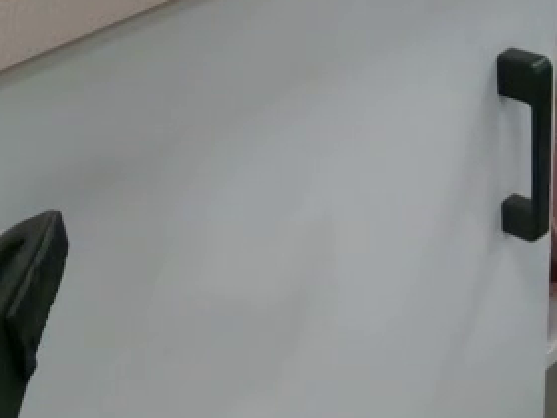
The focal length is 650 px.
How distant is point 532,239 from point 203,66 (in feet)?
0.66

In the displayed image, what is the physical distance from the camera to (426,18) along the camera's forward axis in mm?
251

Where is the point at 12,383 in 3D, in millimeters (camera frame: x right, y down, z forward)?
(-42, 27, 101)

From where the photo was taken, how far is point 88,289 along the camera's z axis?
0.21 meters

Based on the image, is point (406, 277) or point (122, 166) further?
point (406, 277)

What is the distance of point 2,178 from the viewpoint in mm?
185

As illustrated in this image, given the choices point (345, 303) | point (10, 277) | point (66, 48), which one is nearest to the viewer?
point (10, 277)

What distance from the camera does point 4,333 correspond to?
9.7 cm

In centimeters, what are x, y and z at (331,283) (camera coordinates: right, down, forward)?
(2.2, 3.1, 27.1)

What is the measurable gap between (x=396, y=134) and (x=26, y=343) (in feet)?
0.62

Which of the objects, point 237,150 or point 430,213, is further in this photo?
point 430,213

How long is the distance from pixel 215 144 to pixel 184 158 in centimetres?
1.2

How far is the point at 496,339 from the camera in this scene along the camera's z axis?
1.167 ft

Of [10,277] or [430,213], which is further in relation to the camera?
[430,213]

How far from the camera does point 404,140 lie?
10.47 inches

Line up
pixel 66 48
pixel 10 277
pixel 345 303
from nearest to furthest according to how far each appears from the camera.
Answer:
pixel 10 277
pixel 66 48
pixel 345 303

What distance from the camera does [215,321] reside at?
244mm

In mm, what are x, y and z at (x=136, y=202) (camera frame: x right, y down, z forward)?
(-45, -2, 210)

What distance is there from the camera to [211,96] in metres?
0.21

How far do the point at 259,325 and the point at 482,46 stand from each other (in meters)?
0.14

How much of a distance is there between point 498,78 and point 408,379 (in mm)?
148

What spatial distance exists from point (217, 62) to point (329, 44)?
43 millimetres

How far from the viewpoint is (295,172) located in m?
0.24
